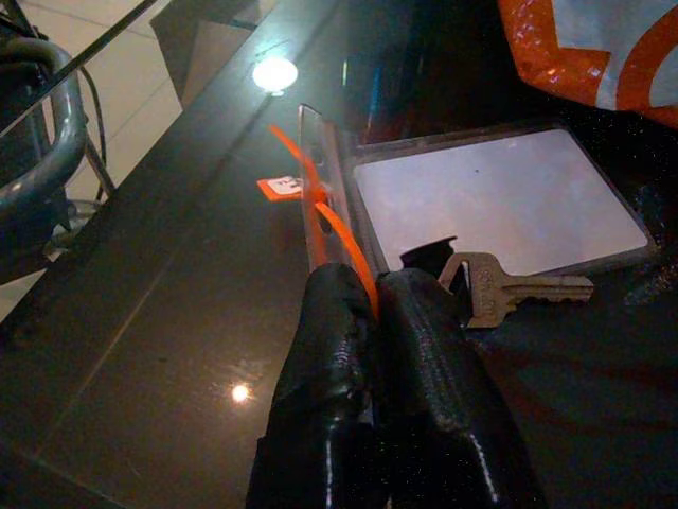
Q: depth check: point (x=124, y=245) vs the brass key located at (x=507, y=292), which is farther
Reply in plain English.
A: Probably point (x=124, y=245).
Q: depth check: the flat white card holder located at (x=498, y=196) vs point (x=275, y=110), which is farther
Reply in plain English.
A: Probably point (x=275, y=110).
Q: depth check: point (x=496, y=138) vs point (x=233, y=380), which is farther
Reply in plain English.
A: Probably point (x=496, y=138).
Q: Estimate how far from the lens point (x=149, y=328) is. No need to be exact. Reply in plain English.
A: Point (x=149, y=328) sits about 0.16m away.
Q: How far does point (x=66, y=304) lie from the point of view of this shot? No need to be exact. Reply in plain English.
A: The camera is 0.17m from point (x=66, y=304).
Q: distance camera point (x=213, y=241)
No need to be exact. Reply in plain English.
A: It's 0.18m away.
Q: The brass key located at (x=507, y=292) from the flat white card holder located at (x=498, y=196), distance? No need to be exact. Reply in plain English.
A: 0.06m
